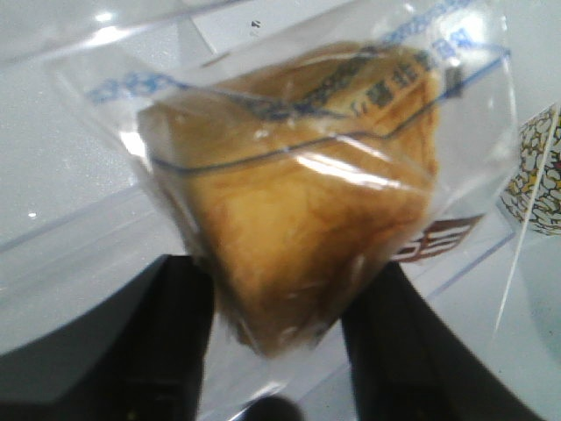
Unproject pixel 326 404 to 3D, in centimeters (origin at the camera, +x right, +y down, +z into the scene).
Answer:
(2.6, 12.2, 24.7)

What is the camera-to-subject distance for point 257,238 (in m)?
0.096

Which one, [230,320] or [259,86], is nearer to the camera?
[230,320]

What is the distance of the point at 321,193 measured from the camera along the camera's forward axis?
10.2 cm

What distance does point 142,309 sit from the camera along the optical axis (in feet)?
0.289

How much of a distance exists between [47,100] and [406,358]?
10.10 inches

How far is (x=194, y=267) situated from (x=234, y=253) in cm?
1.9

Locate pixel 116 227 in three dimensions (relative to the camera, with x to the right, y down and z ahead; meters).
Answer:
(-0.093, 0.021, 0.244)

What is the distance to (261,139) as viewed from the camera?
0.111m

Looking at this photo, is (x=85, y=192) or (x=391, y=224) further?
(x=85, y=192)

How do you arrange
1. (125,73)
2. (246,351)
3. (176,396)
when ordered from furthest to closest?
(125,73) > (246,351) > (176,396)

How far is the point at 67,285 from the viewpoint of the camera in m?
0.228

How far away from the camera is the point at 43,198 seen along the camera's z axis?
23.9 cm

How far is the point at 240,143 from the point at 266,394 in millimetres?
180

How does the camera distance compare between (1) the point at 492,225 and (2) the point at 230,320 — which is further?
(1) the point at 492,225

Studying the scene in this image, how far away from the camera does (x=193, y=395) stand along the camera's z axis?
0.087 meters

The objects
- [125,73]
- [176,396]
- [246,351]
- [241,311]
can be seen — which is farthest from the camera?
[125,73]

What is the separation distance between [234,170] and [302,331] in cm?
4.2

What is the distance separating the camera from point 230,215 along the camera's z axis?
0.096m

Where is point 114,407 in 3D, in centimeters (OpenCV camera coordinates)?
(-2.9, 3.7, 7.5)

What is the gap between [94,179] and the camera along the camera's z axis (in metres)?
0.250

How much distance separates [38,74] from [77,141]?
0.050 m

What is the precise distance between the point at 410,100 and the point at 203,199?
106 mm
